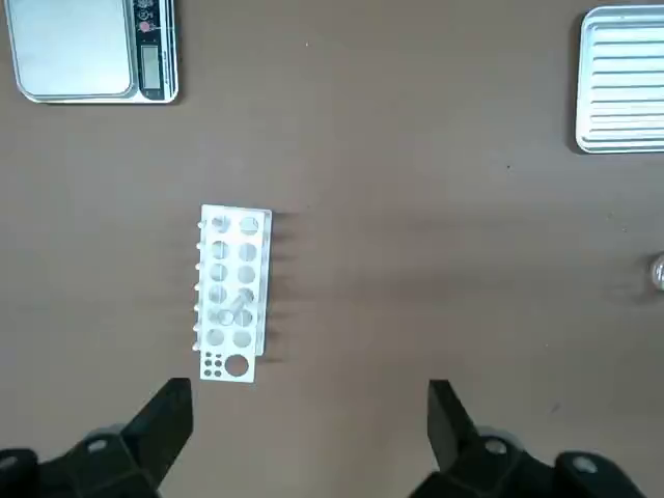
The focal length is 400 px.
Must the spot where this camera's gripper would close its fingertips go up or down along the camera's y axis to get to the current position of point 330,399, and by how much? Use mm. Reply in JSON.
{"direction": "down", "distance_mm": 178}

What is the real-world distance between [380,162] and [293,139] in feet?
0.422

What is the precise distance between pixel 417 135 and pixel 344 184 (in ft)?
0.411

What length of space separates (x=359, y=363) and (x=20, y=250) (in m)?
0.526

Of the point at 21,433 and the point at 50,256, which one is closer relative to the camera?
the point at 50,256

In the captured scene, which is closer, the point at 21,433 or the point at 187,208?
the point at 187,208

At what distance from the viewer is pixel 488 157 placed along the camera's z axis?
23.07 inches

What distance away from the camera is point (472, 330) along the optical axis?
625 mm

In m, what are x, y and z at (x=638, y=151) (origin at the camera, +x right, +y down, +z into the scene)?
(0.452, -0.152, 0.592)

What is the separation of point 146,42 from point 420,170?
41.0cm

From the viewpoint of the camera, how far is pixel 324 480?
0.652m

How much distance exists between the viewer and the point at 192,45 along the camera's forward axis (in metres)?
0.546

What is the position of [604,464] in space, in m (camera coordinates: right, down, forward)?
(0.059, 0.046, 0.087)

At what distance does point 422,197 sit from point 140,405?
53.5cm

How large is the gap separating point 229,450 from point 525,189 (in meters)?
0.610

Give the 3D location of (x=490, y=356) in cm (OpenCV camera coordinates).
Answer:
(24.6, 16.1, 63.2)

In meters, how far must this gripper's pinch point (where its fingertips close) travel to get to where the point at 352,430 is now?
0.538

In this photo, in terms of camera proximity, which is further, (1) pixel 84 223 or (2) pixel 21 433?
(2) pixel 21 433

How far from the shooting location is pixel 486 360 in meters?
0.633

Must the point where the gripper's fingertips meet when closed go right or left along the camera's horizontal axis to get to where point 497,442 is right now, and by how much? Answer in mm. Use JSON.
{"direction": "right", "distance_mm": 47}

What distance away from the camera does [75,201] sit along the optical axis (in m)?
0.570

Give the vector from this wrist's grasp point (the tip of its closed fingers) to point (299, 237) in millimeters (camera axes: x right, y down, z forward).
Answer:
(-42, -76, 436)

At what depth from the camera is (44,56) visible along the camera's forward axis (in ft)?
1.693

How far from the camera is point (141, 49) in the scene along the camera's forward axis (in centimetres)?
52.9

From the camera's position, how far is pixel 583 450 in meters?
0.664
